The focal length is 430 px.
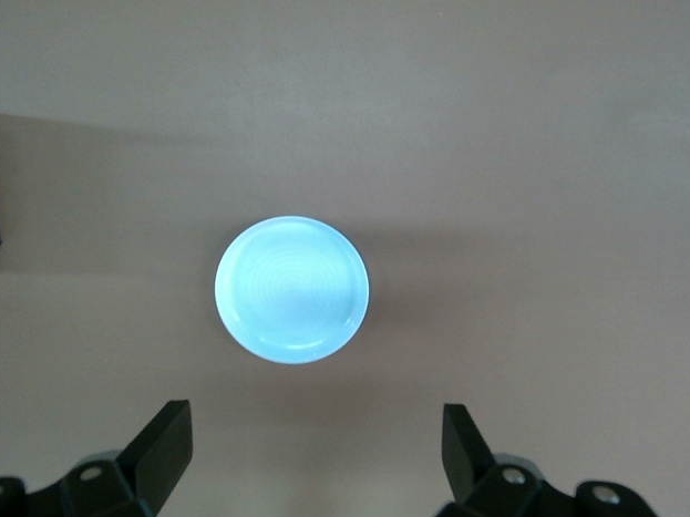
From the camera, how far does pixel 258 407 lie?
1.874ft

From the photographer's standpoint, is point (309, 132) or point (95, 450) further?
point (95, 450)

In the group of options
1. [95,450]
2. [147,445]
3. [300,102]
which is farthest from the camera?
[95,450]

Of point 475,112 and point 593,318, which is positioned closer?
point 475,112

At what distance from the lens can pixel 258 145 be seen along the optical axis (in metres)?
0.499

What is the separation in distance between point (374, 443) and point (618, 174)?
0.468m

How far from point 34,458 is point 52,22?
548mm

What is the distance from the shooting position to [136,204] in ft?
1.673

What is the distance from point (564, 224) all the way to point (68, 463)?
0.726 meters

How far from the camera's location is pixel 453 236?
528 mm

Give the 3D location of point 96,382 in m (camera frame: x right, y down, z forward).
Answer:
(-0.323, 0.162, 0.557)

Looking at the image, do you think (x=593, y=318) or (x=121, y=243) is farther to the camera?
(x=593, y=318)

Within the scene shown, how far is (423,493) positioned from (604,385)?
292 mm

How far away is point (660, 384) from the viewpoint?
580mm

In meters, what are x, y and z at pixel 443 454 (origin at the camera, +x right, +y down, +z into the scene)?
(0.035, 0.069, 0.149)

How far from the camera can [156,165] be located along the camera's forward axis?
501 mm

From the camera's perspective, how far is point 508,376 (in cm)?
57.1

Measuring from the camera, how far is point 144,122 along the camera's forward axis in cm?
49.0

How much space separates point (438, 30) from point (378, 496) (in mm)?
612

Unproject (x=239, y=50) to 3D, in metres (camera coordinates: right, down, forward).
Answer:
(-0.117, -0.232, 0.476)

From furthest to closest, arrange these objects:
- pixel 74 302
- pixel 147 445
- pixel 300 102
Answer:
pixel 74 302 > pixel 300 102 > pixel 147 445

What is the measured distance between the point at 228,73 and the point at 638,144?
492 mm

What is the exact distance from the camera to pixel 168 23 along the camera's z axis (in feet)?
1.538
